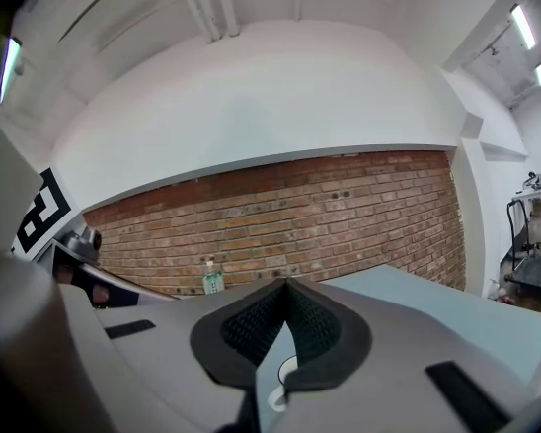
As far as I can tell, the point at column 232, row 258 is 81.2 centimeters from the camera.
The camera sees the point at column 343, row 81 at a depth of 67.8 centimeters.
The distance from the camera to the point at column 292, row 188 is 80.3 centimeters.
From where the picture was taken, the point at column 360, row 112 is about 65.7 centimeters away.
From the lens, the point at column 262, row 257 is about 79.7 centimeters away.
The point at column 392, row 263 sits 72.6 centimeters from the camera.
Along the camera's viewing axis, the point at column 383, row 169 is 76.0 centimeters out.
distance from the point at column 262, row 257 to the point at column 383, row 169 is roughly 91.3 centimeters
